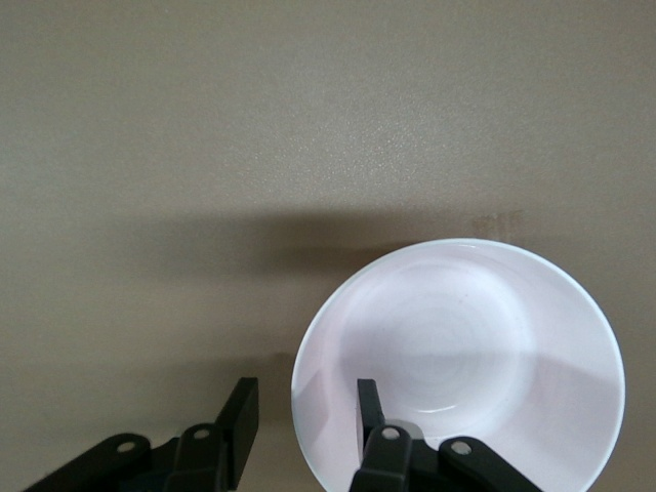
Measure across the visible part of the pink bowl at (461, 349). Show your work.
Actual size ~ 11.6 cm
Edges: (294, 365), (622, 365)
Size in the image = 622 - 294 = 328 px
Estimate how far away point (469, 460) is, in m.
0.102
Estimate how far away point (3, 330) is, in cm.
19.2
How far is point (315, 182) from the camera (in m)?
0.177
